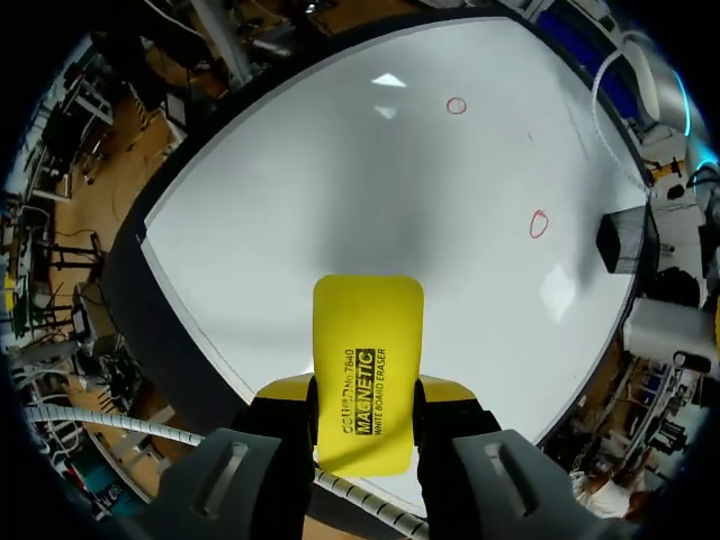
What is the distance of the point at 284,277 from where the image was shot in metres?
0.20

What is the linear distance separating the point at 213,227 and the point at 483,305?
275 millimetres

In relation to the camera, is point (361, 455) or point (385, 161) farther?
point (385, 161)

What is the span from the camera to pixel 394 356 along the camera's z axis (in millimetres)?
91

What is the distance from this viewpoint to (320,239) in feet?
0.66

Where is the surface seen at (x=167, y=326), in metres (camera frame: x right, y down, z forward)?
(-0.225, 0.058, 0.194)

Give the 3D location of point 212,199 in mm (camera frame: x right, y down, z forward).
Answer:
(-156, -77, 196)

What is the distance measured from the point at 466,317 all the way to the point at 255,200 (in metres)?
0.23

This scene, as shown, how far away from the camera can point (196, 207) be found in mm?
195

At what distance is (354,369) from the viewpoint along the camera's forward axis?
90mm

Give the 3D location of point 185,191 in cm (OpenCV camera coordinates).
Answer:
(-20.0, -9.2, 19.4)

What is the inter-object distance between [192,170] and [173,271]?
0.375 feet

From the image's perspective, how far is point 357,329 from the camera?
9.1 cm

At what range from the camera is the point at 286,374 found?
0.20 metres

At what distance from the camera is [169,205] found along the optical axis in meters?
0.19

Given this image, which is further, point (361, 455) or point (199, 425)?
point (199, 425)

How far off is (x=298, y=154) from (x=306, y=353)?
0.19 metres

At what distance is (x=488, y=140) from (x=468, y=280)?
6.41 inches

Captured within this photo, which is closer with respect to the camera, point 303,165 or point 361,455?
point 361,455

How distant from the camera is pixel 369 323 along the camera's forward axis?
0.301 feet

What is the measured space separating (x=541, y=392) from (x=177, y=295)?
17.56 inches
